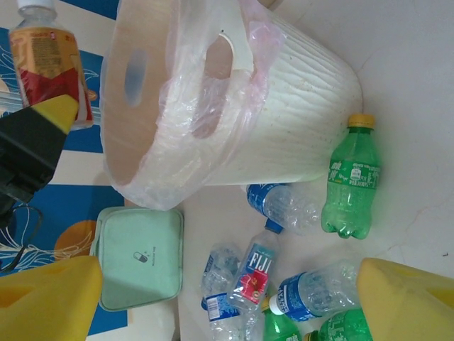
(1) Counting items across the picture from one side, which side, right or left, should you count from for the green bottle at pixel (347, 326) to be counted before the white cap at pixel (274, 309)?
Solution: Right
(2) For someone facing the lens head-on, which arm, right or left, could reach the green bottle at pixel (347, 326) without crossing their body?
Solution: Left
